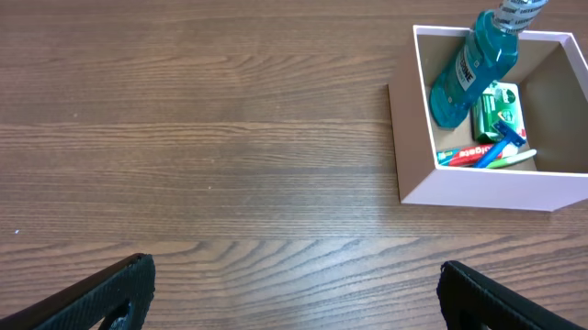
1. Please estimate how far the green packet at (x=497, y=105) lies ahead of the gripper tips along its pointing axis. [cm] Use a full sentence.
In the pointing direction, the distance still to close between the jaws and the green packet at (x=497, y=105) is 31.3 centimeters.
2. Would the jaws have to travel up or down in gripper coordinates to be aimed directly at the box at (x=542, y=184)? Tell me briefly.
You'd move down.
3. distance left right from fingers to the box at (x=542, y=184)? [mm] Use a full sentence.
Measured sideways from the fingers, the position of the box at (x=542, y=184) is 239 millimeters to the right.
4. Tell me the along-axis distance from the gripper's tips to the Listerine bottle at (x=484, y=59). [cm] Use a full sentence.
Along the tool axis, the Listerine bottle at (x=484, y=59) sits beyond the tool tip by 25.0 centimeters.
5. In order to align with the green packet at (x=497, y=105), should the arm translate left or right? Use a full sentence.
Relative to the end effector, the green packet at (x=497, y=105) falls on the right.
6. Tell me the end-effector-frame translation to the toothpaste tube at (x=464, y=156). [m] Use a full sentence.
It's 0.210 meters to the right, 0.079 meters down and 0.265 meters forward.
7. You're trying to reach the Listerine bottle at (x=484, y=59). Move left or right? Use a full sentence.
From the hand's current position, the Listerine bottle at (x=484, y=59) is to the right.
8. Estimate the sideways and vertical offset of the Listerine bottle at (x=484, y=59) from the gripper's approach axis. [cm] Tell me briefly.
Go 19.4 centimeters to the right and 3.7 centimeters up.
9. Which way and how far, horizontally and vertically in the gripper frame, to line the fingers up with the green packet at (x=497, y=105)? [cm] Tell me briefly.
Move 26.5 centimeters to the right and 2.8 centimeters down.
